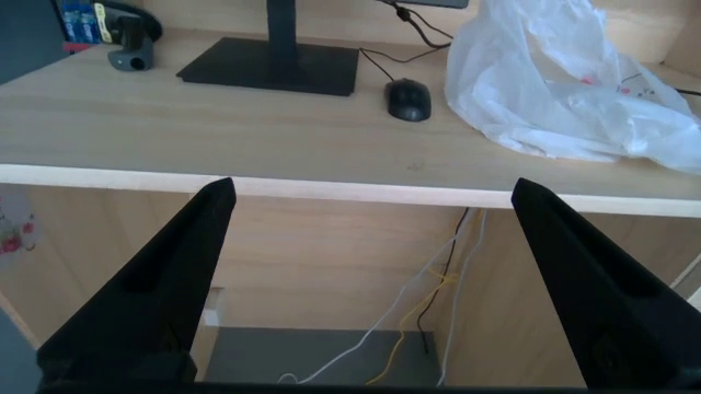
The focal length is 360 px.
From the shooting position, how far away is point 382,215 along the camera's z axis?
96.6 centimetres

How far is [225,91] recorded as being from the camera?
1.491ft

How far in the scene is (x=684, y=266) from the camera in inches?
16.78

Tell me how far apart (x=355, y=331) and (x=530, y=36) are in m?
1.021

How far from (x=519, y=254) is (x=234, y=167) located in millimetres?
644

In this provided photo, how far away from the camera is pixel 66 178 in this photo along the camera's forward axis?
11.90 inches

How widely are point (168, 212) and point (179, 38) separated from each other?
14.71 inches

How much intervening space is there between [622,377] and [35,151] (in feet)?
1.358

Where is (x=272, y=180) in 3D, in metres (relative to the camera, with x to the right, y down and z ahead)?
(-0.065, -0.020, 0.307)

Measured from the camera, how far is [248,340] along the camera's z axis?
1218 mm

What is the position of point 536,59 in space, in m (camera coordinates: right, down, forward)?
(0.287, -0.222, 0.553)

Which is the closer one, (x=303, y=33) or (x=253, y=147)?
(x=253, y=147)

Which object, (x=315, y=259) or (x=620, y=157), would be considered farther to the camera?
(x=315, y=259)

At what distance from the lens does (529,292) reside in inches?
28.37

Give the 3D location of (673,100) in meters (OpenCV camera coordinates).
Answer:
(0.413, -0.133, 0.461)

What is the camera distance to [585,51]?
0.524 meters

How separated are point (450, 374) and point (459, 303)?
0.773ft

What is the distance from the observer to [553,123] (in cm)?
37.2

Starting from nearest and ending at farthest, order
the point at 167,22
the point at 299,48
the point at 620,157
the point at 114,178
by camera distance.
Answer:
the point at 114,178 < the point at 620,157 < the point at 299,48 < the point at 167,22

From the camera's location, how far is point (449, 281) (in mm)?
1064

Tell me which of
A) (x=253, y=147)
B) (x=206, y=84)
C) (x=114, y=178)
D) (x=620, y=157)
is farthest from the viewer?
(x=206, y=84)

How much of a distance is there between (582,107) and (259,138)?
31.6 centimetres

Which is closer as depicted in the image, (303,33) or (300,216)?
(303,33)
